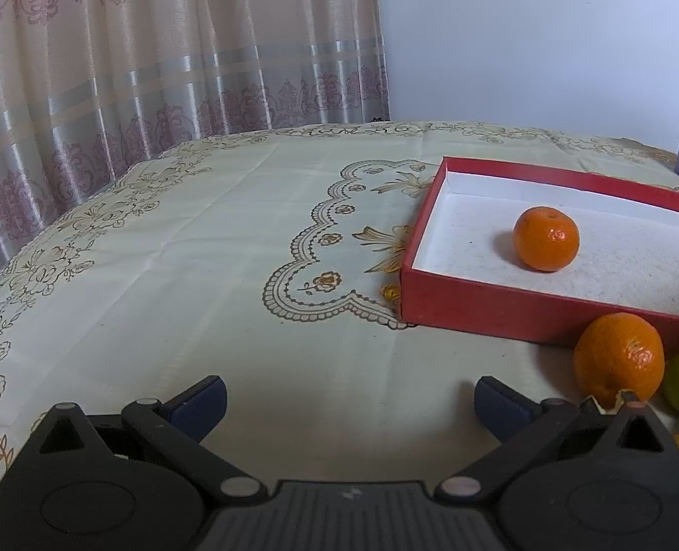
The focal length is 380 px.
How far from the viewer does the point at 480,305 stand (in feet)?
0.548

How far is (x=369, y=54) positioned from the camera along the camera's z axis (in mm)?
1143

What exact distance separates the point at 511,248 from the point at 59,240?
46.1cm

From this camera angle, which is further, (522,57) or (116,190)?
(522,57)

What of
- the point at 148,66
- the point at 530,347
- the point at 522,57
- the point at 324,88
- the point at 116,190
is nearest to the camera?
the point at 530,347

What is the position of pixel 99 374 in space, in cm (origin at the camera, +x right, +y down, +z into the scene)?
(-14.0, 5.6, 18.1)

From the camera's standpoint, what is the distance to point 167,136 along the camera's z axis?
2.502 feet

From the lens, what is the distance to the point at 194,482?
61 mm

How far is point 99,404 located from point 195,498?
0.497ft

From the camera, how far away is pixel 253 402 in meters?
0.161

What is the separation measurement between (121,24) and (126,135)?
263 millimetres

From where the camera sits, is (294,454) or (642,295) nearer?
(294,454)

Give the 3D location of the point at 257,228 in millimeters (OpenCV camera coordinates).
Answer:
(-68, -39, 306)

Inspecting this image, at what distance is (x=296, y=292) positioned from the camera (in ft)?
0.742

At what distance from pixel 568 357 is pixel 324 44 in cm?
116.0

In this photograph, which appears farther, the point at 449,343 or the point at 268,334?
the point at 268,334

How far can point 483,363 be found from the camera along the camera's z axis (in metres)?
0.164

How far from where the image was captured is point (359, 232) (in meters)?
0.280

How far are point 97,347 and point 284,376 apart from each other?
0.130 metres

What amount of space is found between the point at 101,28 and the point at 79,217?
488mm

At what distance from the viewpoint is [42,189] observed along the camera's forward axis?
523mm

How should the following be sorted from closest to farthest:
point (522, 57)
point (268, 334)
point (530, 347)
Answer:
point (530, 347) → point (268, 334) → point (522, 57)

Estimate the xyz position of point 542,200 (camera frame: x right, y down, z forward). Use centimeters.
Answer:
(17.5, -6.7, 28.9)
